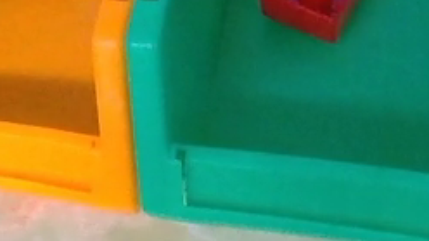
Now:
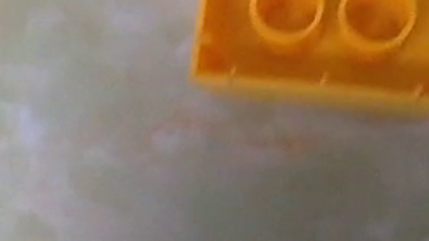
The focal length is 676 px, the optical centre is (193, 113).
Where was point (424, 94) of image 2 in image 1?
out of view
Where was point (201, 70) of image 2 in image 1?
out of view
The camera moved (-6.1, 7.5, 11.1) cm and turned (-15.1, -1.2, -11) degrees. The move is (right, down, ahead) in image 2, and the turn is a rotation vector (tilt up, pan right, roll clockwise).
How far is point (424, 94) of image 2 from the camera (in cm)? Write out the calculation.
Same point in image 1: out of view, so can't triangulate
Estimated depth ≈ 11.9 cm
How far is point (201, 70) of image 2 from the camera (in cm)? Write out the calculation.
Same point in image 1: out of view, so can't triangulate
Estimated depth ≈ 12.2 cm
